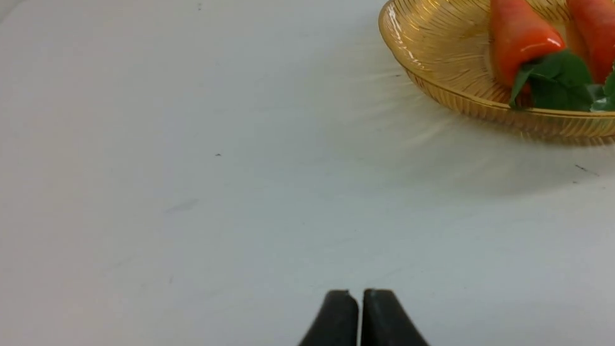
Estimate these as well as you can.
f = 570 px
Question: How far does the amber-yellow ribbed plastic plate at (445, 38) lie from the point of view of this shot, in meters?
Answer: 0.421 m

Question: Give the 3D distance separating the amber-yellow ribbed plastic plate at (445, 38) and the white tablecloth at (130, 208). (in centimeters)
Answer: 25.2 cm

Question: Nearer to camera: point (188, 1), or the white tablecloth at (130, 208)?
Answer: The white tablecloth at (130, 208)

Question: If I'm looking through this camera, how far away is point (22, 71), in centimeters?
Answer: 50.8 cm

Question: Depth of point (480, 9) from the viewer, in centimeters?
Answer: 43.6 cm

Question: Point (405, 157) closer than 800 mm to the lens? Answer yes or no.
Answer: Yes

